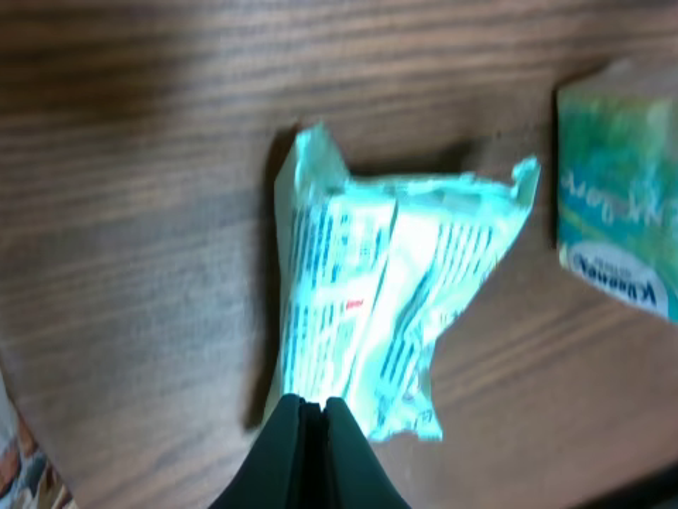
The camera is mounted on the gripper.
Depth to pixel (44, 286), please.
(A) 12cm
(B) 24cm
A
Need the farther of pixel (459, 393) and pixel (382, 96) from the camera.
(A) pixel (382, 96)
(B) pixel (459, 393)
B
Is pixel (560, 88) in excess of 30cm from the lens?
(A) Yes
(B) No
B
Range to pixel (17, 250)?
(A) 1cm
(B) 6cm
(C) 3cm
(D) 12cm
D
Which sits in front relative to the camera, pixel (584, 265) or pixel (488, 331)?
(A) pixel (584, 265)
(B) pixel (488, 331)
A
